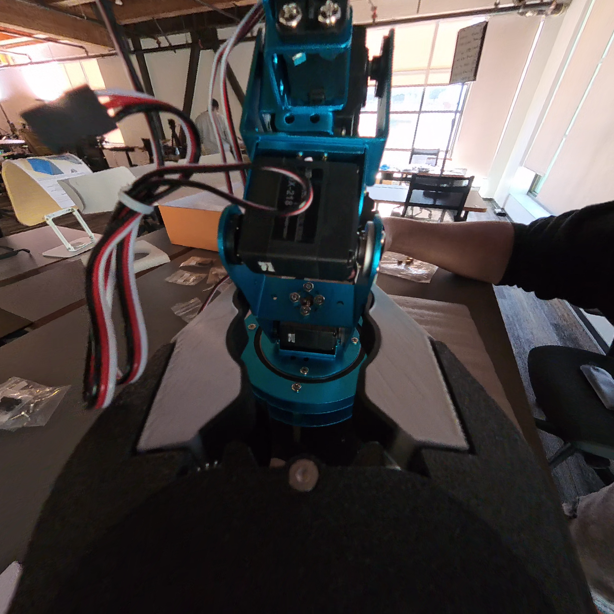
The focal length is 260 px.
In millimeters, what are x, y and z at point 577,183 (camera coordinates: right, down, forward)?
(2878, -1321, 2772)

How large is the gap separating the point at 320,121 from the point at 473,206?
101.94 inches

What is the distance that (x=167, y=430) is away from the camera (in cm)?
6.3

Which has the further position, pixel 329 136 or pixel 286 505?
pixel 329 136

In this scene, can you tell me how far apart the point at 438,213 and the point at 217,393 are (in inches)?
112.01

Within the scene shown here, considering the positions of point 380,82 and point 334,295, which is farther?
point 334,295

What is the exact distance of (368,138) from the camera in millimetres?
90

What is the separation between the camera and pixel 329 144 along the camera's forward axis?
94mm

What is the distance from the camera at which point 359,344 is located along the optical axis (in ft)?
0.667

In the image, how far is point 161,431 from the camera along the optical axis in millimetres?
63

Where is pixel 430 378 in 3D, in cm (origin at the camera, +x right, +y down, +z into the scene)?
(3.6, 2.1, 7.7)

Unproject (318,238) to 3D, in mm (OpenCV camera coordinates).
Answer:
(4, -23, 86)

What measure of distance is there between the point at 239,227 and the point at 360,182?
0.150 feet

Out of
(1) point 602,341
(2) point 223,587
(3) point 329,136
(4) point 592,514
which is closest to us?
(2) point 223,587

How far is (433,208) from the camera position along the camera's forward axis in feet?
7.674

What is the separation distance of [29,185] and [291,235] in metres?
1.426

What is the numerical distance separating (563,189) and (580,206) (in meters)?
0.527

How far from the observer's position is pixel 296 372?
0.183 m

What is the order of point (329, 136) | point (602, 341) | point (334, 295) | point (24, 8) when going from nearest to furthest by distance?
point (329, 136)
point (334, 295)
point (602, 341)
point (24, 8)

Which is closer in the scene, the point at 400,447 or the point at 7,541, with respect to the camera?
the point at 400,447

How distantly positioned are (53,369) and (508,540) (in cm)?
40.1

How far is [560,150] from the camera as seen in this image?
324.0 centimetres

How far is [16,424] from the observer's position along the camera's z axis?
0.767 feet
